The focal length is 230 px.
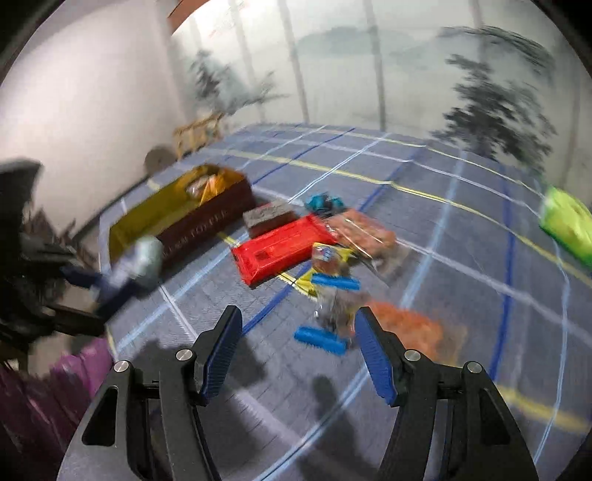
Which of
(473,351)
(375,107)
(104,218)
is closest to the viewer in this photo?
(473,351)

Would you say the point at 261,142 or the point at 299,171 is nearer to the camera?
the point at 299,171

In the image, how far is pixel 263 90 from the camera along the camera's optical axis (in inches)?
52.41

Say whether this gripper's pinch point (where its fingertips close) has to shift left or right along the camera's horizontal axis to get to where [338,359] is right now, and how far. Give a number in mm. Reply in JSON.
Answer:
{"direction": "right", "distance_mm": 32}

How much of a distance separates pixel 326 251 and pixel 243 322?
0.10 metres

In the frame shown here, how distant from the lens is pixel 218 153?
62.2 centimetres

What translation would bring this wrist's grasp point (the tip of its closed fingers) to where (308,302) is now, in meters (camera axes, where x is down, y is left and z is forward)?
(0.011, -0.010, 0.077)

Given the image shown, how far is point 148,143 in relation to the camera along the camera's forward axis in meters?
2.48

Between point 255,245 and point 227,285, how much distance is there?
0.182ft

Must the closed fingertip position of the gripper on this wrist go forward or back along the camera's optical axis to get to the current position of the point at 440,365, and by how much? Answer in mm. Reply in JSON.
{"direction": "back", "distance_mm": 64}

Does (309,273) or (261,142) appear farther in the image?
(261,142)

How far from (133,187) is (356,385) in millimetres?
3588

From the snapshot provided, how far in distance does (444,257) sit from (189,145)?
367.4 cm

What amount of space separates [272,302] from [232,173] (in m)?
0.23

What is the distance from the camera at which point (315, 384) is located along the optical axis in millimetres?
150

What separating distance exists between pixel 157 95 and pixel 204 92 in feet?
4.45

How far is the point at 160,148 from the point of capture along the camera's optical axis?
256.2 centimetres

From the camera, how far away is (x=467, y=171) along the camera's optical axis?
0.33m

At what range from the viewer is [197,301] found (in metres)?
0.23

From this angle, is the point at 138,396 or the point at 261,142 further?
the point at 261,142

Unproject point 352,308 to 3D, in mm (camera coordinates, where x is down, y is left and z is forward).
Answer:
(48, -46, 182)

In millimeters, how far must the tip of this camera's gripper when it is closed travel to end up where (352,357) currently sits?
71

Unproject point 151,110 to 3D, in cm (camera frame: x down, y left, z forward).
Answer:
(-197.2, 204.2, 224.4)

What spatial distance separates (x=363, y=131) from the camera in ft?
1.80

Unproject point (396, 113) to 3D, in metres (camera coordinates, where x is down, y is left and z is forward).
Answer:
(-0.664, -0.481, 0.878)

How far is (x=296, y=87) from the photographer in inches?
44.80

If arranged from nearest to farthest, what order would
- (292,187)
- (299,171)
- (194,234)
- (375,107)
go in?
(194,234) → (292,187) → (299,171) → (375,107)
